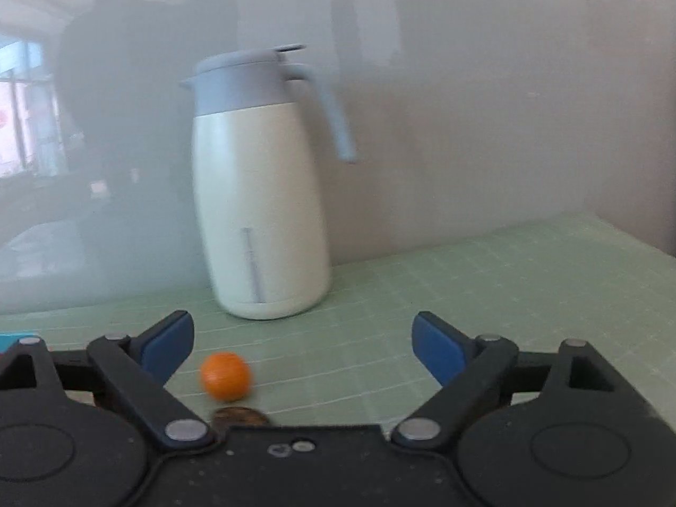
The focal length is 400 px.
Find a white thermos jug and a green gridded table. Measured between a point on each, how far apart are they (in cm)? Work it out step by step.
White thermos jug: pixel (263, 202), depth ≈ 35.2 cm
Green gridded table: pixel (552, 297), depth ≈ 33.2 cm
Difference in the image plane ≈ 29.7 cm
Depth difference = 35.2 - 33.2 = 2.0 cm
Distance = sqrt(difference in the image plane^2 + depth difference^2) = sqrt(29.7^2 + 2.0^2) = 29.8 cm
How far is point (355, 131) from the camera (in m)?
0.470
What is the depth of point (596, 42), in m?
0.475
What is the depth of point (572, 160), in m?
0.520
